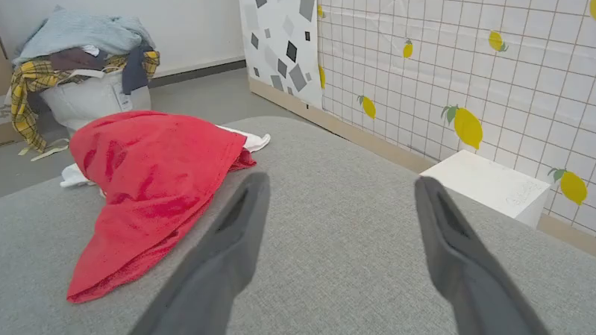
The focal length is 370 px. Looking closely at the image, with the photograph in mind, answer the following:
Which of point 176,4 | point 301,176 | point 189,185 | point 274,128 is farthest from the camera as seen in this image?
point 176,4

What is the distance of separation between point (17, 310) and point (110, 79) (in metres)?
1.238

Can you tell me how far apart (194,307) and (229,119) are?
4.904ft

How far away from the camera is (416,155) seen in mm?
1058

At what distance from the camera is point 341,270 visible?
292mm

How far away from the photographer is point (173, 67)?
194.9 centimetres

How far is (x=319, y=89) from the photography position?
4.356 ft

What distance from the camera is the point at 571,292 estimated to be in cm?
26.5

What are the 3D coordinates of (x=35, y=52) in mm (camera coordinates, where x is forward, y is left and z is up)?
(1269, 882, 387)

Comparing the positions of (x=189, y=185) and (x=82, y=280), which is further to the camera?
(x=189, y=185)

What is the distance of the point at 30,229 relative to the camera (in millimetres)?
377

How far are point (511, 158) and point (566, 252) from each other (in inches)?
22.85

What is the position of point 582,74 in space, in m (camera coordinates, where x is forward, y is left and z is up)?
(0.639, -0.535, 0.175)

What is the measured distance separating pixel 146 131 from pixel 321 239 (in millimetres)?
209

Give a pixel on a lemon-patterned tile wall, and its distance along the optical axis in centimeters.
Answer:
(559, 47), 65.4 centimeters

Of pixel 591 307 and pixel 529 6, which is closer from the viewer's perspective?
pixel 591 307

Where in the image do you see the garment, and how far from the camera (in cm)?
(148, 181), 33.9 cm

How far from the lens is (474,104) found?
846 mm

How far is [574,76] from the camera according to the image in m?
0.650
